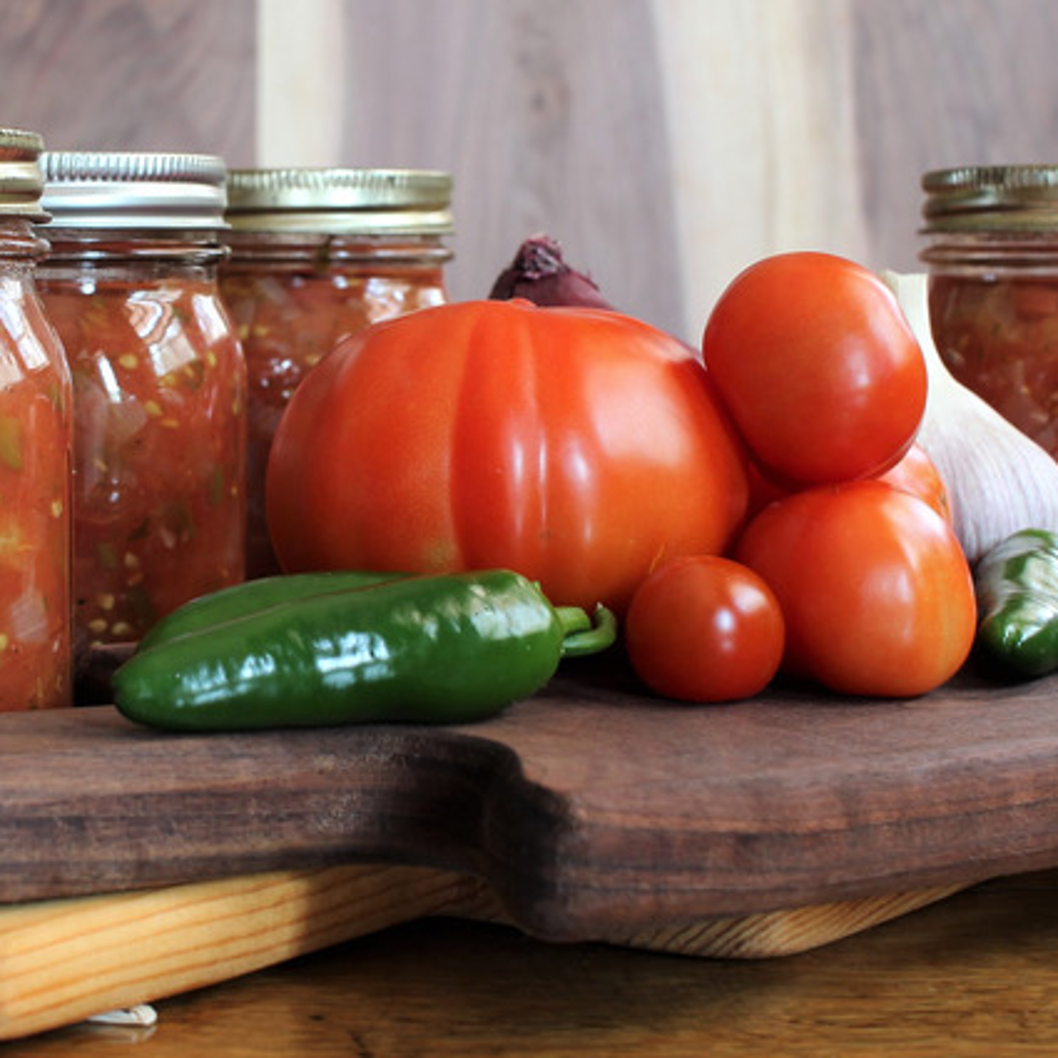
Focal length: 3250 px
Operator: Tell me how long the large ribbed red tomato seen at (x=506, y=451) is, end to end. Answer in a sentence.
Robot: A ruler laid along the large ribbed red tomato seen at (x=506, y=451) would read about 3.5 inches.
Operator: Wider than 3 inches? I mean the small red tomato seen at (x=865, y=588). Answer yes or no.
Robot: no
Operator: What is the longest measurement of the green jalapeno pepper seen at (x=362, y=655)? Answer in a sentence.
Robot: Measured along its longest side, the green jalapeno pepper seen at (x=362, y=655) is about 3.4 inches.
Operator: The small red tomato seen at (x=865, y=588) is how far from the camera? Answer in a sentence.
Robot: In camera coordinates, the small red tomato seen at (x=865, y=588) has a depth of 23.3 inches.
